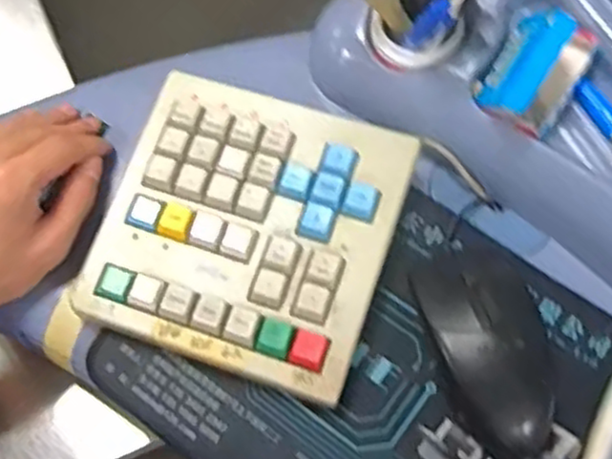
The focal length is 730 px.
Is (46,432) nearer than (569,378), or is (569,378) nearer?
(569,378)

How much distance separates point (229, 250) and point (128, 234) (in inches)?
2.36

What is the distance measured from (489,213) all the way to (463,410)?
0.402 ft

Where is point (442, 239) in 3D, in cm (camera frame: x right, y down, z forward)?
(7.9, 0.6, 43.6)

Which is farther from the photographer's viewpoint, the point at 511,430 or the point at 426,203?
the point at 426,203

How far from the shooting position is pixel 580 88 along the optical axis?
16.50 inches

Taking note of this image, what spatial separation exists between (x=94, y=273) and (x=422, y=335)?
0.617 feet

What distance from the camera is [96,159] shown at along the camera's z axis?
43.3cm

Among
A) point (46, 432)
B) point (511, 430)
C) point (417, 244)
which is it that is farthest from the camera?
point (46, 432)

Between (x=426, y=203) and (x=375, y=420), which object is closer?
(x=375, y=420)

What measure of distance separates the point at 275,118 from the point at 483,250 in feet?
0.472

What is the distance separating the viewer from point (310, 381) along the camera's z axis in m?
0.382

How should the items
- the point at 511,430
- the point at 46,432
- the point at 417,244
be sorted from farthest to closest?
the point at 46,432
the point at 417,244
the point at 511,430

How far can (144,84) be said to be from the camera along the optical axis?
49.2 cm

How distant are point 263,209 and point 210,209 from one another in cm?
3.0

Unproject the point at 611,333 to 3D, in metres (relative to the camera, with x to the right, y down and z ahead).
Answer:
(0.168, 0.058, 0.417)

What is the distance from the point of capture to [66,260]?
0.420m

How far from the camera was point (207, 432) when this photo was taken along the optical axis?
395mm

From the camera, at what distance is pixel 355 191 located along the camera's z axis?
1.346ft

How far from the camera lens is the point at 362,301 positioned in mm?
396

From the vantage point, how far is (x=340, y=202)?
1.342 feet

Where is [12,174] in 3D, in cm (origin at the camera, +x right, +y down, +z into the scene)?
(-15.8, -3.0, 38.1)

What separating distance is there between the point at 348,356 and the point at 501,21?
0.214 meters
